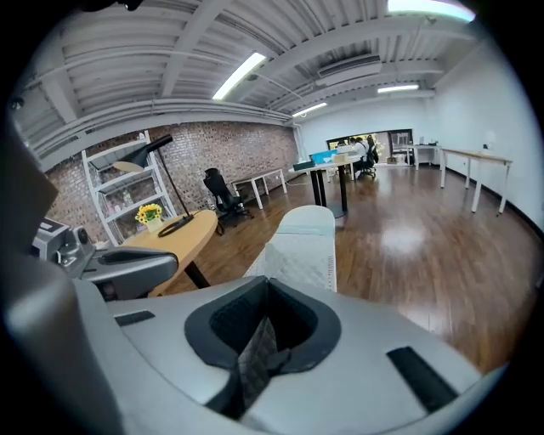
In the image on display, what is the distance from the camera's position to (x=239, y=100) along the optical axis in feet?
8.345

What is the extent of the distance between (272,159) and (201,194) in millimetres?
2901

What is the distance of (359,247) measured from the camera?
1.071m

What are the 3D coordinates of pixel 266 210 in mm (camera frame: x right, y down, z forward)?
(-60, -80, 2807)

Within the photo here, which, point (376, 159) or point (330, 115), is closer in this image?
point (376, 159)

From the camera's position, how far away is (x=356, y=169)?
311.9 cm

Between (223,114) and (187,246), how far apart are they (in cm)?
385.1

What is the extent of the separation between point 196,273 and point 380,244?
5.124ft

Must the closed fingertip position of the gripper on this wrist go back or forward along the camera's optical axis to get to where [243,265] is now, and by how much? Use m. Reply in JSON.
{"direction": "forward", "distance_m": 1.227}

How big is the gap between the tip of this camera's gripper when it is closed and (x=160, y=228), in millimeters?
903

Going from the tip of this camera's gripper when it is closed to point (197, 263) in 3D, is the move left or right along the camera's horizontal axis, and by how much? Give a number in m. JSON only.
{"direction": "left", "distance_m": 0.964}

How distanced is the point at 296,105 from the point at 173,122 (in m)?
4.559

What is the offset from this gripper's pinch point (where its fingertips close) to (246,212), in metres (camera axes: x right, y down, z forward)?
(-0.498, -0.076, 2.661)

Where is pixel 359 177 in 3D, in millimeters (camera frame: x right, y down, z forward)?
(2753, -1115, 3329)

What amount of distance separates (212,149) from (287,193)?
7.685 feet

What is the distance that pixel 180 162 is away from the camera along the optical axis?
225.3 cm

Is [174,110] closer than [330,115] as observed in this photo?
Yes

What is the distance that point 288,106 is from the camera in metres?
4.205

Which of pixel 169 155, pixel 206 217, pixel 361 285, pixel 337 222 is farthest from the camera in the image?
pixel 169 155

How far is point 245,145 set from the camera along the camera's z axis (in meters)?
3.516

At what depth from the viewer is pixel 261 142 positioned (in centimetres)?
401.0

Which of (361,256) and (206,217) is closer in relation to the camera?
(206,217)

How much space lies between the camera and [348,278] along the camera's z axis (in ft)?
2.744

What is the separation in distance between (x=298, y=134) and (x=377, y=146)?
3.432m

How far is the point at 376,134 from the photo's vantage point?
365.4 centimetres

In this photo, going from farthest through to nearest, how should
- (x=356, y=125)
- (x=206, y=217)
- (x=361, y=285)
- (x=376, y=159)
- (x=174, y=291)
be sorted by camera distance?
(x=356, y=125) → (x=376, y=159) → (x=174, y=291) → (x=361, y=285) → (x=206, y=217)

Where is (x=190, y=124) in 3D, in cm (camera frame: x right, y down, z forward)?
(-177.6, -203.2, 228.4)
